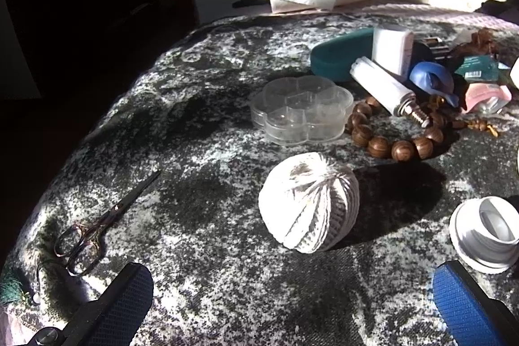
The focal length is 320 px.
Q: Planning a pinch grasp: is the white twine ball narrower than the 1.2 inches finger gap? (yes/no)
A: No.
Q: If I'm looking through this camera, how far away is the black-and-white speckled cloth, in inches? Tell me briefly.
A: Roughly 7 inches.
